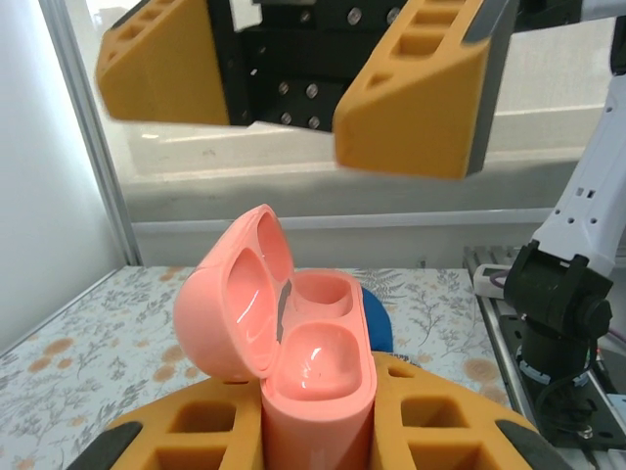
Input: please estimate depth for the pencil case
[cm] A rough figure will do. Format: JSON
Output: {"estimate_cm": null}
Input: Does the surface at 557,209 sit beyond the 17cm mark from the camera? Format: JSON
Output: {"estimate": true}
